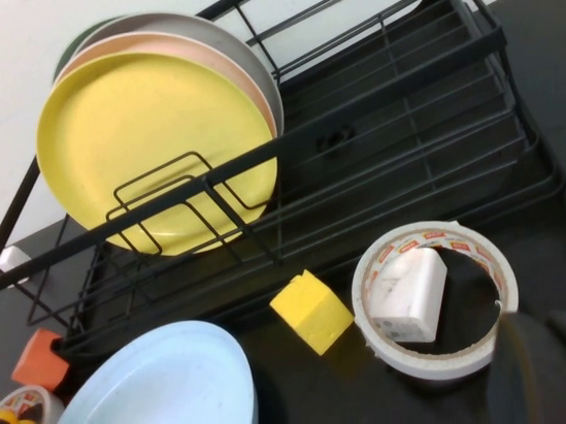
Q: Which would a vertical shutter slit moving right-to-left across the frame expose last, the tape roll or the yellow cube seen at (305, 304)?
A: the yellow cube
Q: If the robot visits the yellow cube seen at (305, 304) first and then the tape roll, which way does it travel between them, right or left?
A: right
Q: If the photo were read like a map with north at the top, which of the tape roll or the yellow cube seen at (305, 304) would be further south?
A: the yellow cube
Q: Moving sideways at a steady speed, the rack seen at (410, 127) would exit the picture slowest by heading which way, right or left?
A: left
Q: To hold on to the plate seen at (131, 111) for as long as possible while panning, which way should the camera go, right or left?
A: left
